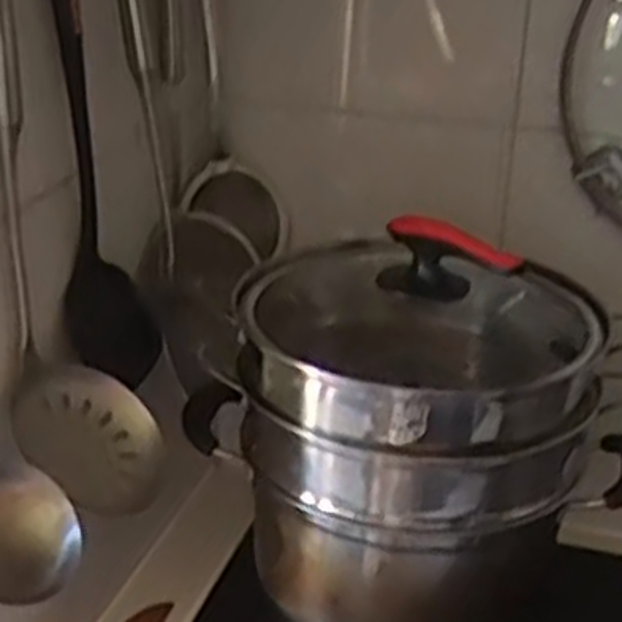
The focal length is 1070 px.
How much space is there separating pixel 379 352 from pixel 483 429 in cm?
15.6

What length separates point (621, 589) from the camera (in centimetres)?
96.5

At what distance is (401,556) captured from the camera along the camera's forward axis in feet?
2.221

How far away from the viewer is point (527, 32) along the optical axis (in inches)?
31.95

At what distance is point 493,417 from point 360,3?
1.477 meters

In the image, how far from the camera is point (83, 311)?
2.518 feet

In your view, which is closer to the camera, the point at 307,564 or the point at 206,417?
the point at 307,564

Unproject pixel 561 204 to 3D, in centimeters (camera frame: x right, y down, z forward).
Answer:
(21.0, -8.8, 91.7)

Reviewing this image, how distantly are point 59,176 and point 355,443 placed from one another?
0.257 metres

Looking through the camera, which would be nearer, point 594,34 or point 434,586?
point 434,586

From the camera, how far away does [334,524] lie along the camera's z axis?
679mm

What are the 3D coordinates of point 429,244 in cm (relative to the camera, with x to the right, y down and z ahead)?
(7.7, -4.2, 70.4)

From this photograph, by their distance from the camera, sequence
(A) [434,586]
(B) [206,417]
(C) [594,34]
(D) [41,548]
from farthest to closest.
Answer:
(C) [594,34]
(B) [206,417]
(A) [434,586]
(D) [41,548]

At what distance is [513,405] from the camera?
2.186 ft

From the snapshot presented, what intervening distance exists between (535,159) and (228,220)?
264 mm

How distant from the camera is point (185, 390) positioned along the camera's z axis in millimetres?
808

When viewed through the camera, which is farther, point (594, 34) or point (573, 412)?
point (594, 34)

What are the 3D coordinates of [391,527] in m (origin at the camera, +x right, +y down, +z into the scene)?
(0.051, 0.137, 0.670)

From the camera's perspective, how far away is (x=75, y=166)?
714 millimetres

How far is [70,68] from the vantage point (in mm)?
686

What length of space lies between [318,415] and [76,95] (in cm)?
25.6

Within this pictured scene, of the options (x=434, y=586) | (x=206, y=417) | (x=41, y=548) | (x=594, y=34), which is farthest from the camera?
(x=594, y=34)

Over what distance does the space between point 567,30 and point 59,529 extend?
506mm
